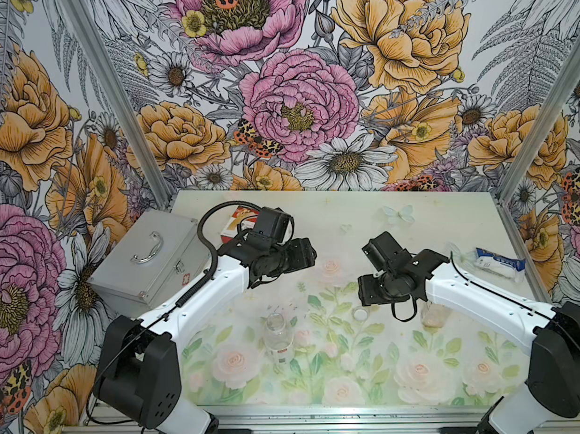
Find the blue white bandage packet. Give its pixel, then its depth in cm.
(483, 258), 104.1 cm
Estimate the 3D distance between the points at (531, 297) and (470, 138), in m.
0.50
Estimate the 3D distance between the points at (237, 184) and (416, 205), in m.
0.62
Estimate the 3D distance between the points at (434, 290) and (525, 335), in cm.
14.6
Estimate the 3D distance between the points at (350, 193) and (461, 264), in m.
0.45
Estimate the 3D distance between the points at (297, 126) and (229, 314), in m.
0.57
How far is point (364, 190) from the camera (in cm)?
128.2
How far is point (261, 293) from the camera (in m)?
1.00
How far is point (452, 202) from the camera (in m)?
1.25
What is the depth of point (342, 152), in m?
1.15
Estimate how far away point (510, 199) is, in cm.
125.5
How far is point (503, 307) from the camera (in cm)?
50.5
